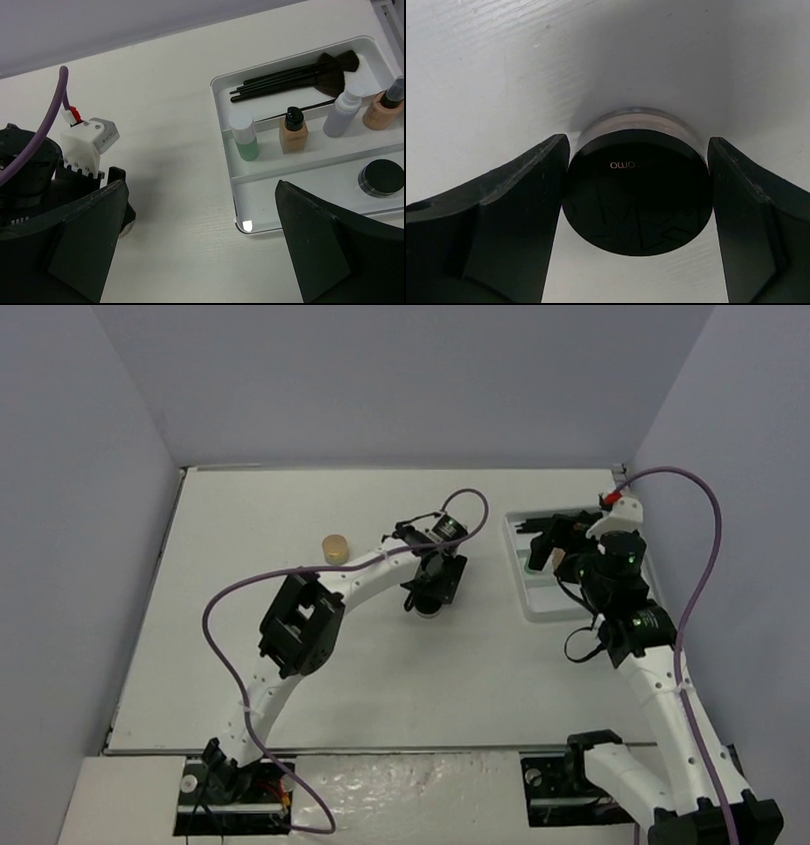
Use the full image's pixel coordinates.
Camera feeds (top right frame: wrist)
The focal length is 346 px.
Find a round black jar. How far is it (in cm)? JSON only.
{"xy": [638, 195], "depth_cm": 13.7}
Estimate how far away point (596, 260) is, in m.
0.19
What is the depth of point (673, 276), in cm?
19.9
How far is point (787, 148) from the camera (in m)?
0.16
